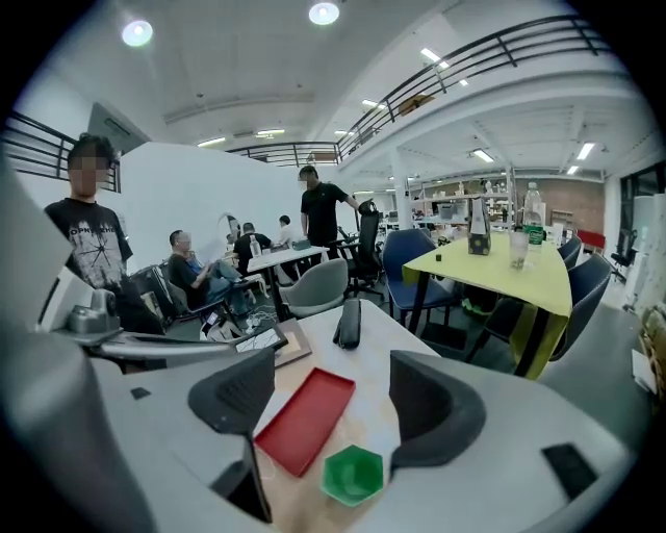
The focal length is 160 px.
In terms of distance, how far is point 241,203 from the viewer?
8.172 feet

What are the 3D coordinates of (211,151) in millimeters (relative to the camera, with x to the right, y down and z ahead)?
(-2058, -2043, 1881)

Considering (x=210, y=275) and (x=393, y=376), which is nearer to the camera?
(x=393, y=376)

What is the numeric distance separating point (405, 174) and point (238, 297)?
3.67 meters

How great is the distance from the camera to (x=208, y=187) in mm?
2022

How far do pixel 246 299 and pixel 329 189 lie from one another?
1.72 metres

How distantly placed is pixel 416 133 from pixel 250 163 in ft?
10.16

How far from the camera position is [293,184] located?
3.09 metres

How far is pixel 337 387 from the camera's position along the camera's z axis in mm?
277

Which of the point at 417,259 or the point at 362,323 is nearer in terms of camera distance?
the point at 362,323

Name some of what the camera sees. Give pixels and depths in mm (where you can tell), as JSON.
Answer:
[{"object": "green cup", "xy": [354, 475]}, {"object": "worktop", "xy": [377, 331], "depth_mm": 419}, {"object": "red tray", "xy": [305, 419]}]

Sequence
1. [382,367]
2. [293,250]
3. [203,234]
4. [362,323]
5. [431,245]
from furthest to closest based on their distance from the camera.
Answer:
[203,234] > [293,250] > [431,245] > [362,323] > [382,367]

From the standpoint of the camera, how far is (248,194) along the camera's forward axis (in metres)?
2.53

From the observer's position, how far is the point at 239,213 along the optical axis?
8.213 feet

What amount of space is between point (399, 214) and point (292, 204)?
7.556 feet

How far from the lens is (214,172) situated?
2024 millimetres

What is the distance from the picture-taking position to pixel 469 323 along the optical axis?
41.88 inches

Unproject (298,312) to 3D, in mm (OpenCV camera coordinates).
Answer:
(-215, 253, 938)
